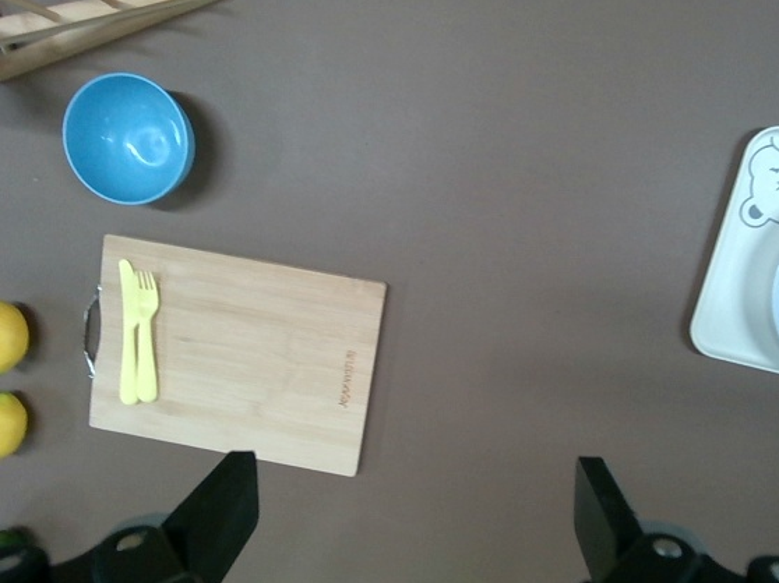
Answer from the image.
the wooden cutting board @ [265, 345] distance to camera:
24.9 in
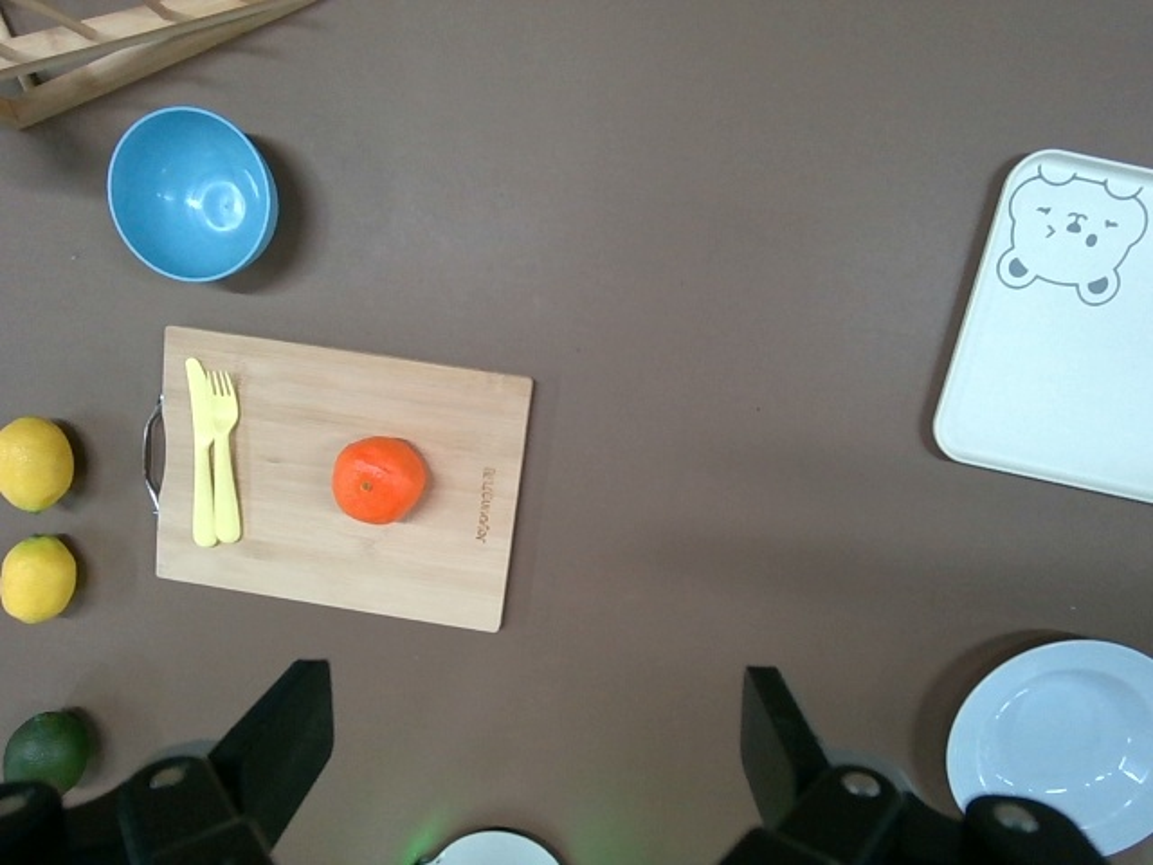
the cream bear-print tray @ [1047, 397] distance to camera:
23.7 in
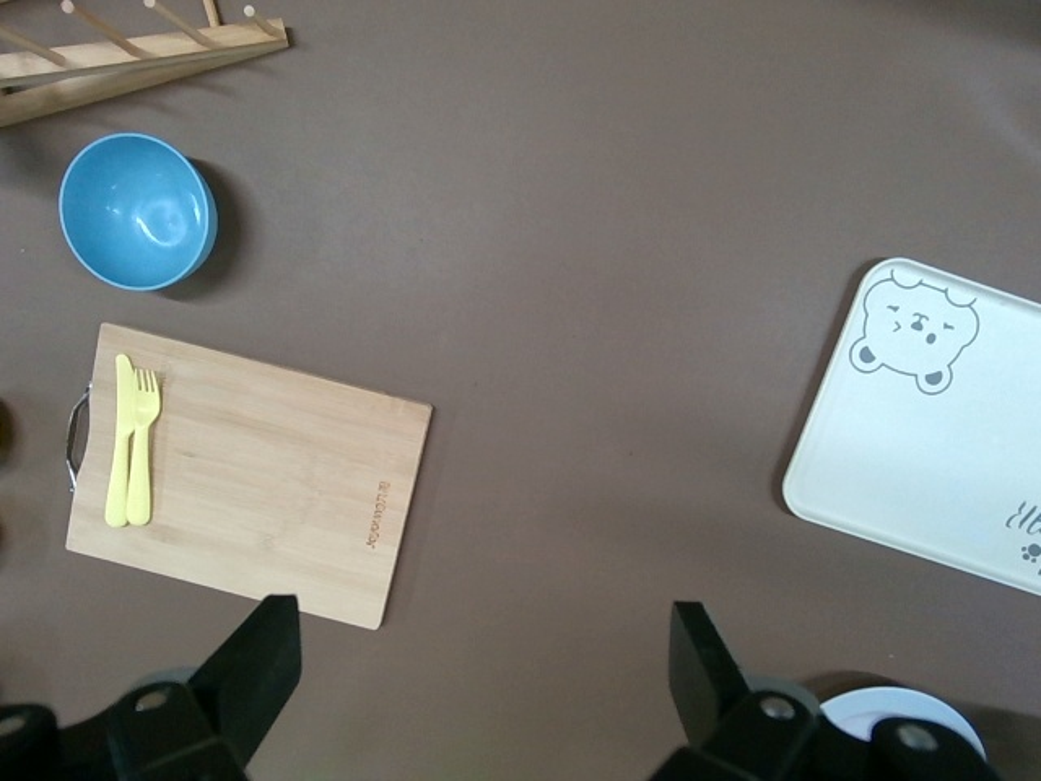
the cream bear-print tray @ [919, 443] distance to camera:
24.2 in
